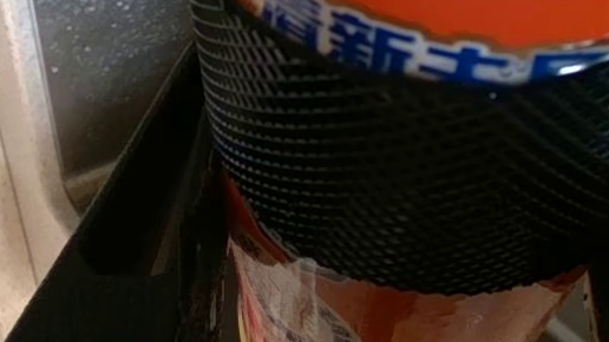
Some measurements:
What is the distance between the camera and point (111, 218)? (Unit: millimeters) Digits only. 94
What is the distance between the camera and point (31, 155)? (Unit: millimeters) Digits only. 562
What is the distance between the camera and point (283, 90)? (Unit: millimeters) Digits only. 74
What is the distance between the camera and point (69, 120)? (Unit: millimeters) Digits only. 535
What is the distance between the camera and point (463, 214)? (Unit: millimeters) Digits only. 79
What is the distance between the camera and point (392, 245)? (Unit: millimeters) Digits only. 84
